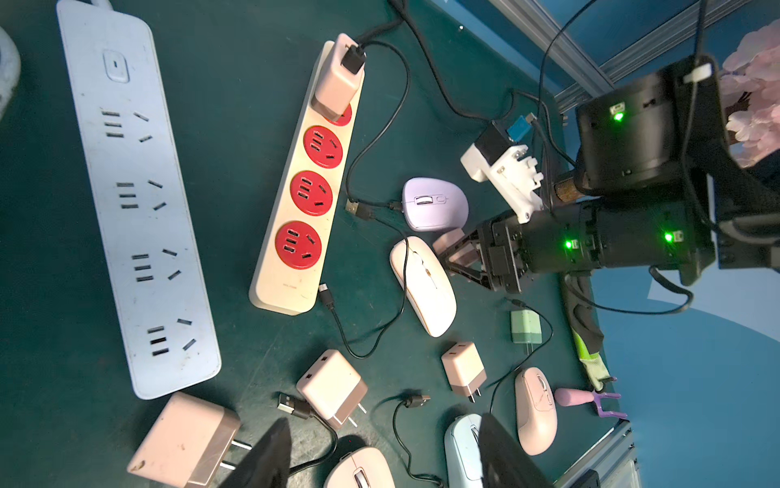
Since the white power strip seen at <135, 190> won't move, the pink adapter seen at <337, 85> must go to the left in the image to meet it.
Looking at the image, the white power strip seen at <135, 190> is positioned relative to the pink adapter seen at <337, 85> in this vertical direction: down.
